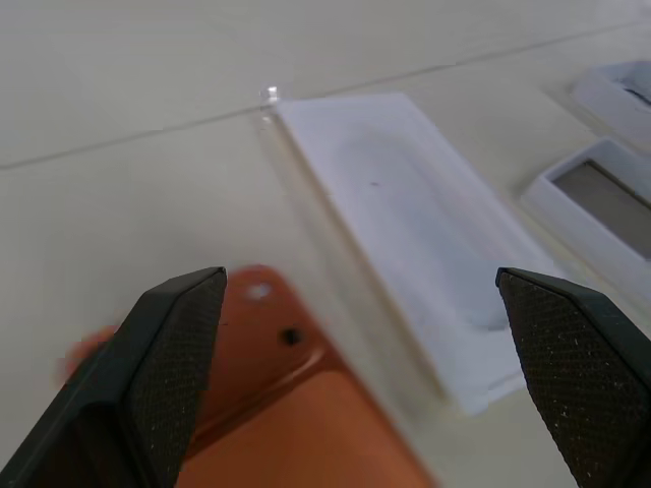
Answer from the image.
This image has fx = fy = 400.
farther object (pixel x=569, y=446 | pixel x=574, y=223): pixel x=574, y=223
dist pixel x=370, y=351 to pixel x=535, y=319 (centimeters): 8.4
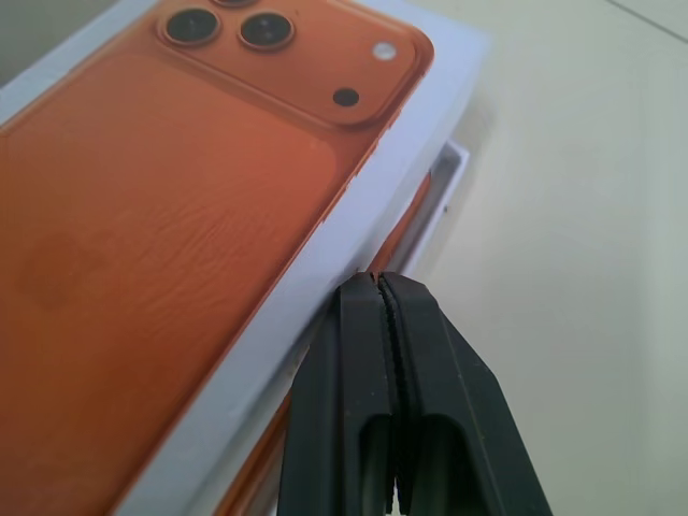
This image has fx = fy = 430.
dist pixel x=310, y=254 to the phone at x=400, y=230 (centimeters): 3.1
